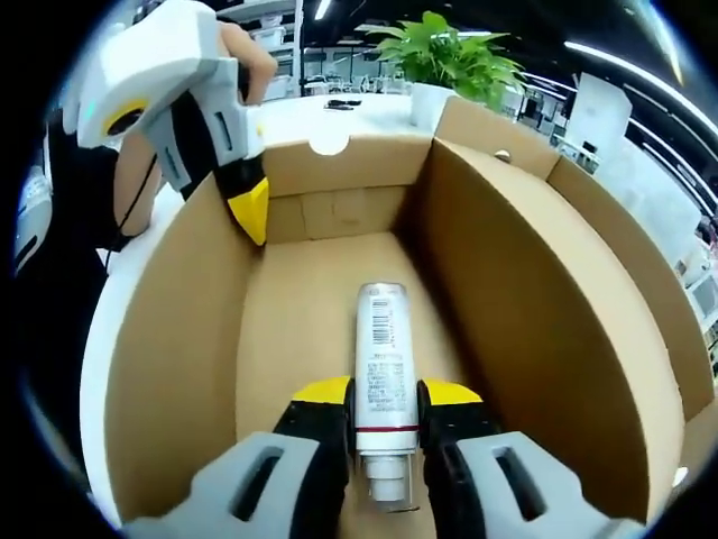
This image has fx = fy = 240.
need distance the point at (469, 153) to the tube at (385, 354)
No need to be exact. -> 15 cm
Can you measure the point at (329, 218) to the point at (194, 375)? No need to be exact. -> 15 cm
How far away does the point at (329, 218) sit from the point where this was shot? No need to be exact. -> 19 cm
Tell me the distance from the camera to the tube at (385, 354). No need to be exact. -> 11 cm
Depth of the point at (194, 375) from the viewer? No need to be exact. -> 8 cm
